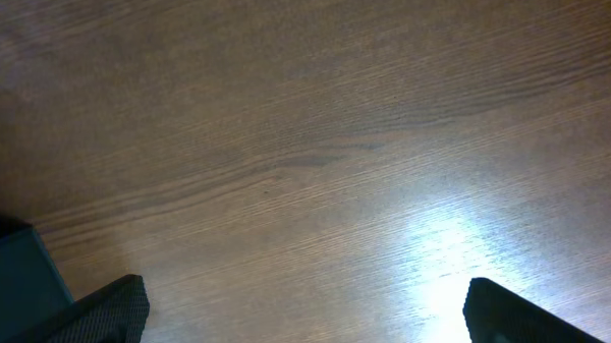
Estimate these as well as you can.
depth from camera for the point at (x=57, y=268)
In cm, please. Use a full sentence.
The depth of the point at (x=57, y=268) is 32.7 cm.
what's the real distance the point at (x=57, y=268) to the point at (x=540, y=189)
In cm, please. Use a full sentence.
A string stretched from the point at (x=57, y=268) to the point at (x=540, y=189) would measure 49.2 cm.
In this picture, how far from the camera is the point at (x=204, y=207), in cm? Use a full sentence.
Measured from the camera, the point at (x=204, y=207) is 32.2 cm away.
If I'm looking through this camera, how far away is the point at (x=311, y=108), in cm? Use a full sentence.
Seen from the camera, the point at (x=311, y=108) lies at a depth of 30.8 cm.
